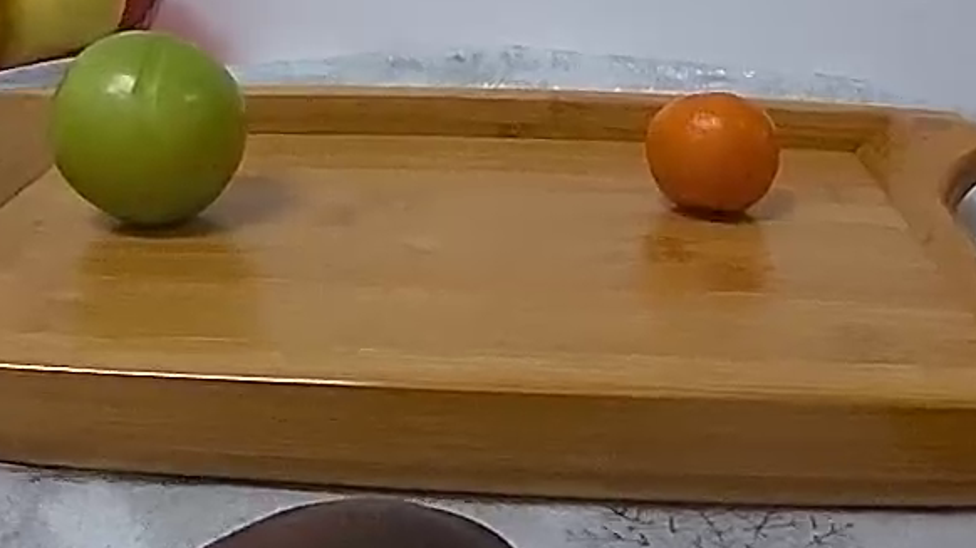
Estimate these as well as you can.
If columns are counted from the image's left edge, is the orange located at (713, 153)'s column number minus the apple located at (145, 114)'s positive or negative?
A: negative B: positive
B
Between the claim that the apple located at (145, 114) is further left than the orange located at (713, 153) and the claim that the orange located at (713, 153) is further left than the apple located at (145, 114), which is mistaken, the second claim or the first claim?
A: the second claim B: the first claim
A
